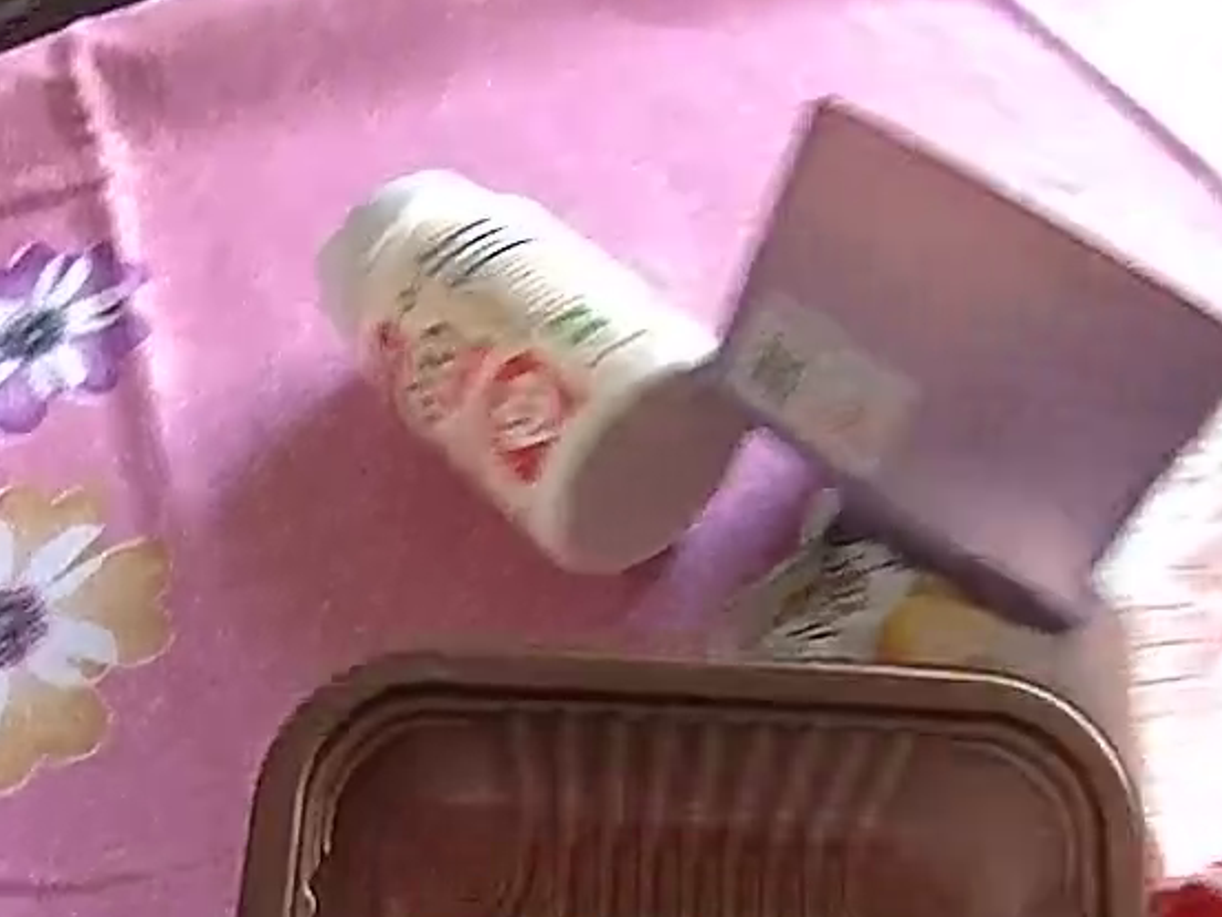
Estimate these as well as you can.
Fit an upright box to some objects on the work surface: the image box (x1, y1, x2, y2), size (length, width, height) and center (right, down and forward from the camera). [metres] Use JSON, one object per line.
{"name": "white plastic bottle", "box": [318, 170, 747, 575], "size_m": [0.084, 0.040, 0.045], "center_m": [-0.019, -0.013, 0.250]}

